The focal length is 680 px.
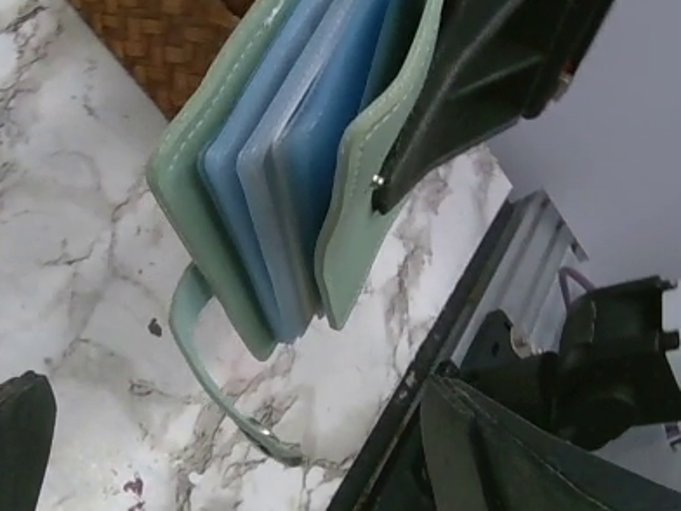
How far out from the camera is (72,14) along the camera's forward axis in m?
0.371

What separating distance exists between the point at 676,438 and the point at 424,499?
46.9 cm

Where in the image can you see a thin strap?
(226, 397)

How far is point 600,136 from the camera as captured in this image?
0.692 metres

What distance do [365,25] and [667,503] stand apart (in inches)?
4.10

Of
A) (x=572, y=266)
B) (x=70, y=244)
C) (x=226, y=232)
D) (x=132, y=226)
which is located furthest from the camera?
(x=572, y=266)

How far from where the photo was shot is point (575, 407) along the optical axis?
16.51 inches

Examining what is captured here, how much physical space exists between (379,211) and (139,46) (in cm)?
23.0

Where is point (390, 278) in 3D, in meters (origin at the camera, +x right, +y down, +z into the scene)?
(0.034, 0.018, 0.498)

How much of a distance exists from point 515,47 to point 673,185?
52.6 centimetres

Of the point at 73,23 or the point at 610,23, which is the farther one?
the point at 610,23

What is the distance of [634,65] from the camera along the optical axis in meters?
0.650

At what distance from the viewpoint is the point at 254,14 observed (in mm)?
140

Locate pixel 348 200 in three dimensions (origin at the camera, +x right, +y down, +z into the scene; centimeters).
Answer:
(0.1, -1.1, 14.7)

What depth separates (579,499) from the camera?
0.083 metres

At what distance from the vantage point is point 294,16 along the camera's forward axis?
14.4 centimetres

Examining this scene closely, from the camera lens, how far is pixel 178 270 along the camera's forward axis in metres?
0.359

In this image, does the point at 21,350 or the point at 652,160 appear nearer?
the point at 21,350
